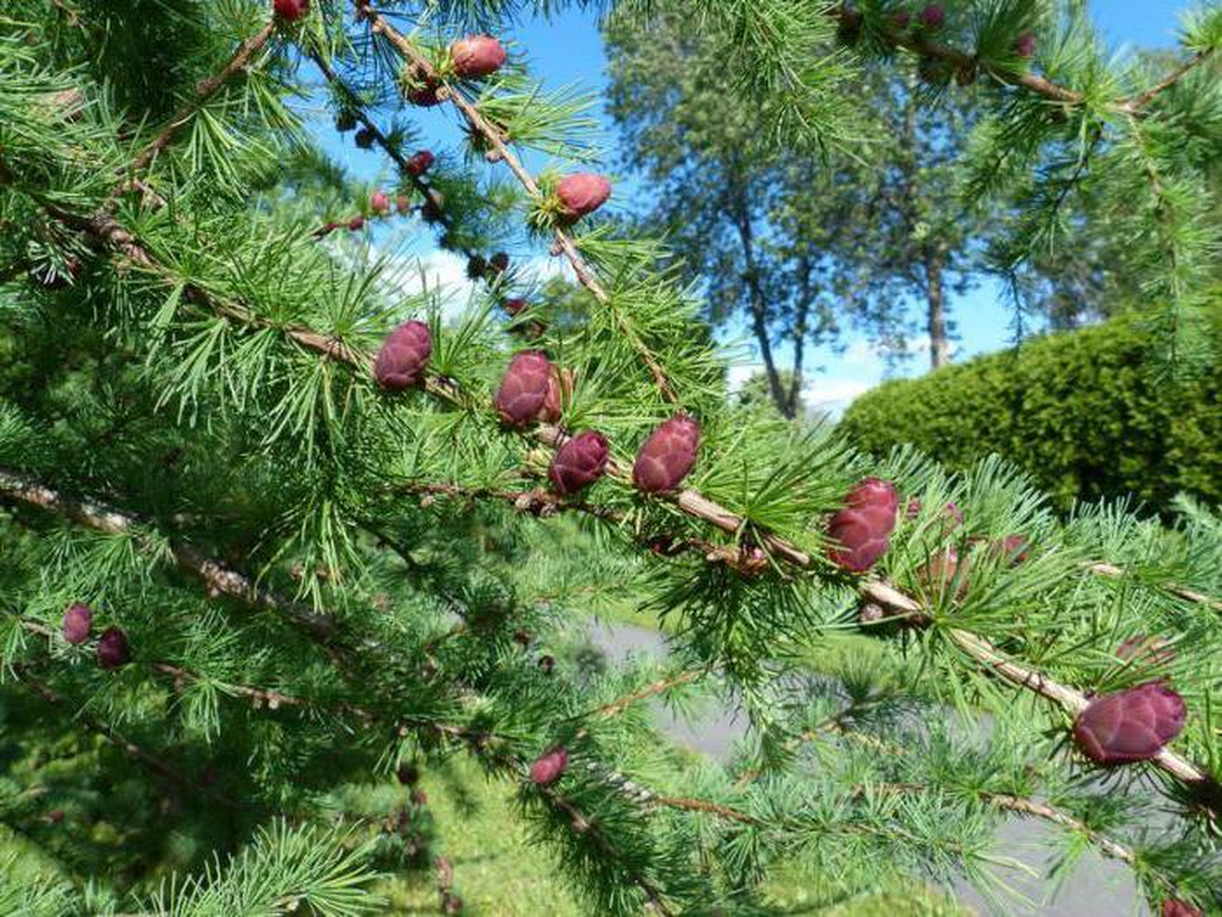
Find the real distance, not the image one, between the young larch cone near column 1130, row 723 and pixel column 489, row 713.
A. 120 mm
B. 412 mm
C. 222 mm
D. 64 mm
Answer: A
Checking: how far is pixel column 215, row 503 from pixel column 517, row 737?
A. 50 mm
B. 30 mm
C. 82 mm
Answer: C
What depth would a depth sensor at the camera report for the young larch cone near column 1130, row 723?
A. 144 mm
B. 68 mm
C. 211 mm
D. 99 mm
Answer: A
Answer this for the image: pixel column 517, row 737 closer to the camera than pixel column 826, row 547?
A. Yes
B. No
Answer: B
